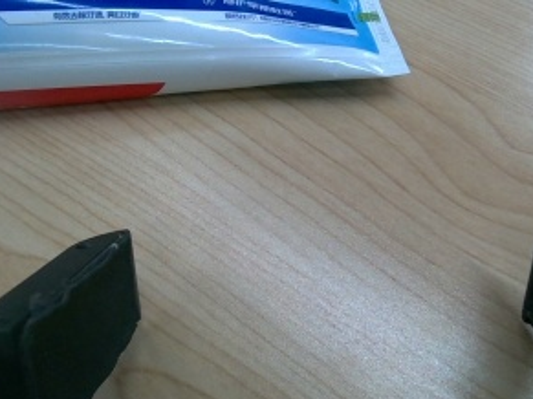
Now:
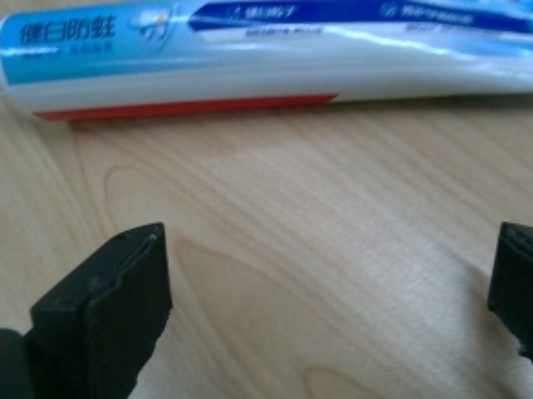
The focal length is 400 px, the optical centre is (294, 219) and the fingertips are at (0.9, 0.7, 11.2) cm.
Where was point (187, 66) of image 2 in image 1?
out of view
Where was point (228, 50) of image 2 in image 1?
[33, 32]
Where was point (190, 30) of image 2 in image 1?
out of view
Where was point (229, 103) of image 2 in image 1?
[47, 94]
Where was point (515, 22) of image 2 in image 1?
[333, 18]
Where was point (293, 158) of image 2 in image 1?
[123, 151]
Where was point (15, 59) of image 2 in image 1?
out of view
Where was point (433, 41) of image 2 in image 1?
[254, 27]
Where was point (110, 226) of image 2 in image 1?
out of view
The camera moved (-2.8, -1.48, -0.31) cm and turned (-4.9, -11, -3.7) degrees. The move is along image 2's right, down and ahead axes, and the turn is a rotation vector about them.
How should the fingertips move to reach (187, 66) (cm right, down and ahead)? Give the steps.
Same point in image 1: out of view, so can't triangulate
Estimated depth ≈ 12.6 cm
Right of the camera = (x - centre x) * depth / focal length = (187 - 294) * 12.6 / 400 = -3.4 cm
Down from the camera = (y - centre y) * depth / focal length = (66 - 219) * 12.6 / 400 = -4.8 cm
Offset = (right, down, depth) - fingertips = (-3.4, -4.8, 12.6) - (0.9, 0.7, 11.2) = (-4.3, -5.5, 1.4) cm
Between the fingers? no
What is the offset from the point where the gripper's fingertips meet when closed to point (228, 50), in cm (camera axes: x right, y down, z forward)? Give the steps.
Same point in image 1: (33, 32)
Lens distortion: small
With the camera's turn undone = (33, 32) rotated by (4.9, 11, 3.7) degrees = (135, -4)
Shift in x = 135 - 228 = -93 px
Pixels from centre = 135 - 294 = -159 px
Depth = (focal length * move right - pixels from centre * move ahead) / shift = (400 * (-2.8) - (-159) * (-0.31)) / (-93) = (-1120 - 49.29) / (-93) = -1169.29 / (-93) = 12.6 cm
Right of the camera = (x - centre x) * depth / focal length = (228 - 294) * 12.6 / 400 = -2.1 cm
Down from the camera = (y - centre y) * depth / focal length = (50 - 219) * 12.6 / 400 = -5.3 cm
Offset = (right, down, depth) - fingertips = (-2.1, -5.3, 12.6) - (0.9, 0.7, 11.2) = (-3.0, -6.0, 1.4) cm
Between the fingers? no
